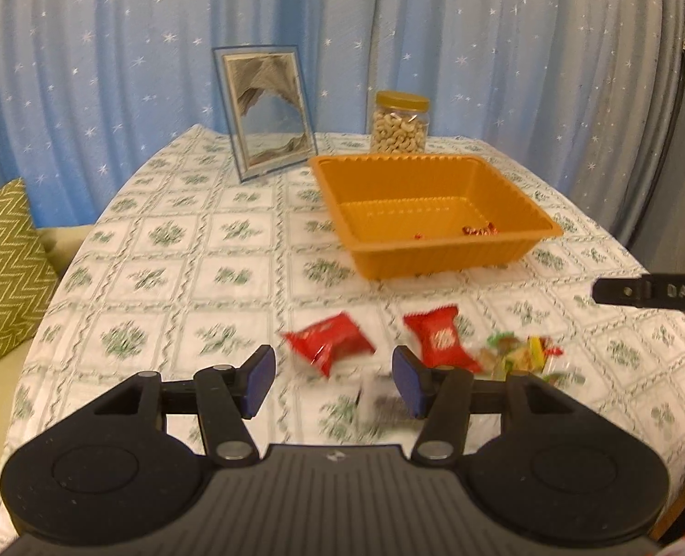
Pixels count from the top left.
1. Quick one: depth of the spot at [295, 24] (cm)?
66.2 cm
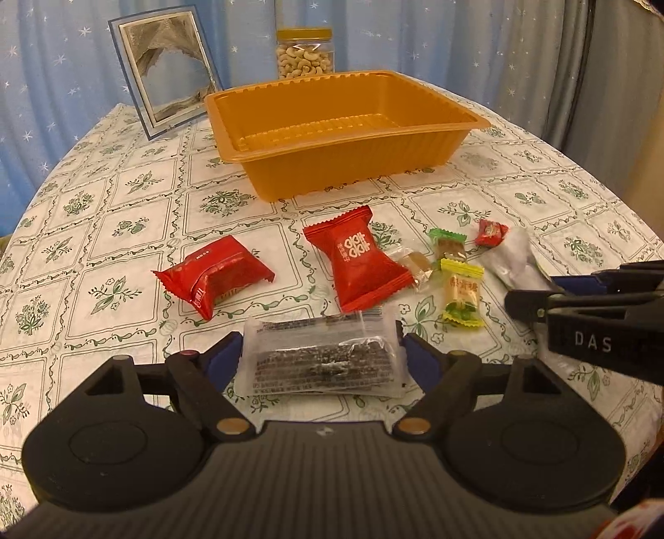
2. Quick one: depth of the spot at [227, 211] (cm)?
26.6 cm
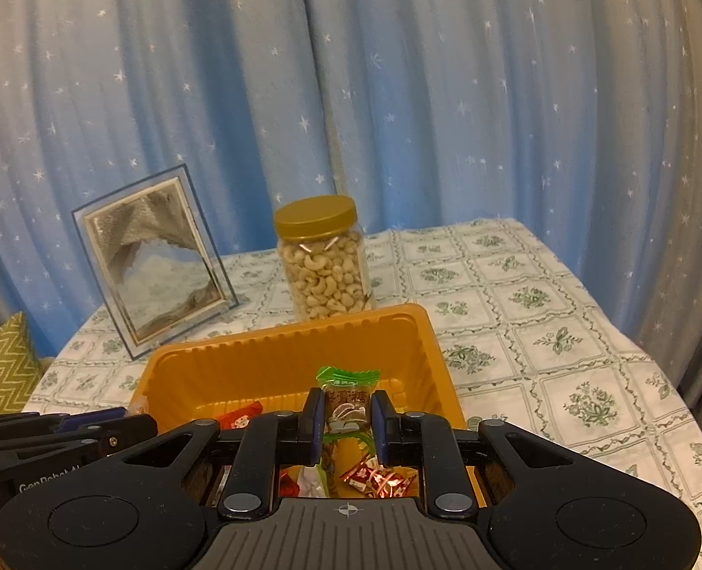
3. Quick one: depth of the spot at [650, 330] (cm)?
88.1 cm
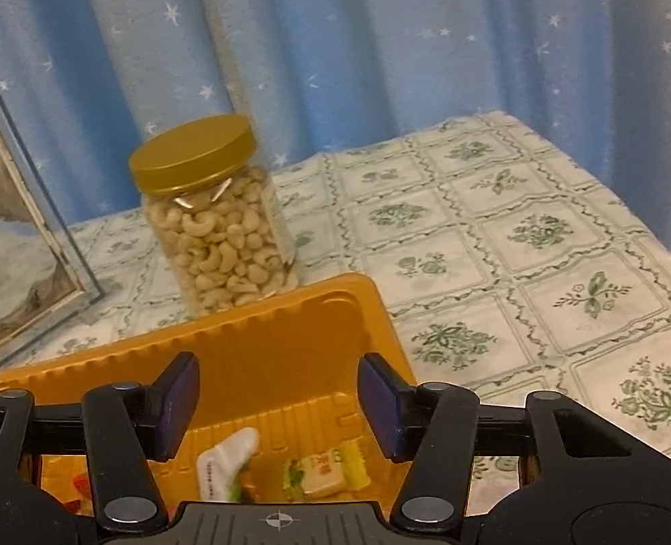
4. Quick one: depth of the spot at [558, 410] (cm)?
8.4 cm
